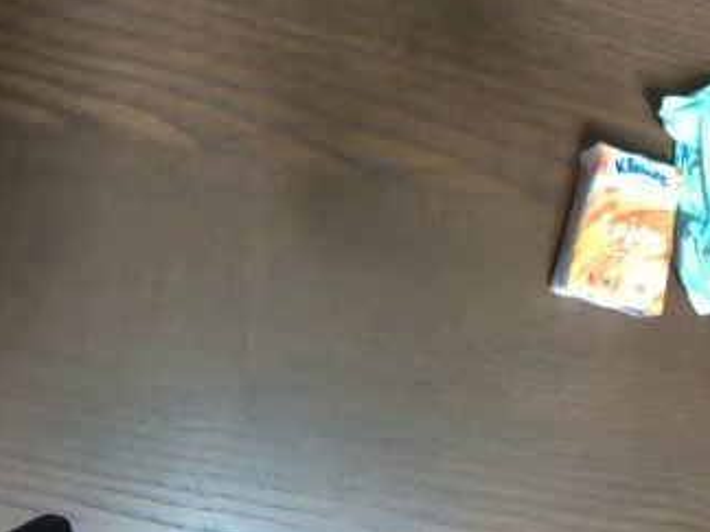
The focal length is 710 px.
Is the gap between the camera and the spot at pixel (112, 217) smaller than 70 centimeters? yes
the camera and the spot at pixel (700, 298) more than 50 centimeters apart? no
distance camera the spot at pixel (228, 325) 34.4 centimeters
